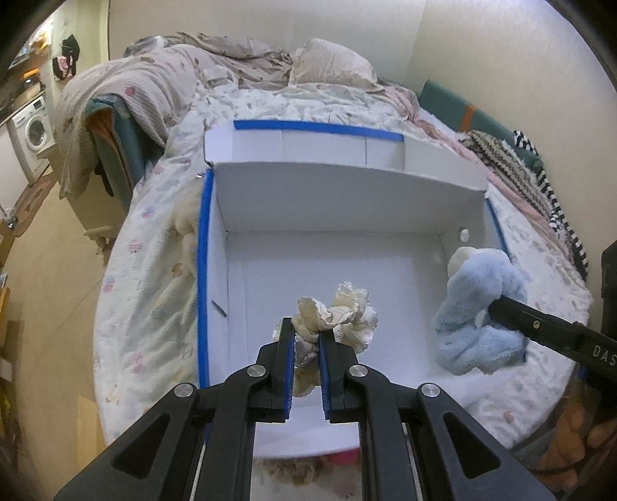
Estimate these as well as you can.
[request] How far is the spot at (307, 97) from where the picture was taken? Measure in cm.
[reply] 74.1 cm.
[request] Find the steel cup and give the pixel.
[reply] I'd need a view that shows the steel cup, and this one doesn't.
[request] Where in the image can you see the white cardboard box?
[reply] (385, 200)
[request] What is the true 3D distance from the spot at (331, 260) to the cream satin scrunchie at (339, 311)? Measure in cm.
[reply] 19.4 cm.
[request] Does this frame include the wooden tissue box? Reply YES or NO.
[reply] NO.
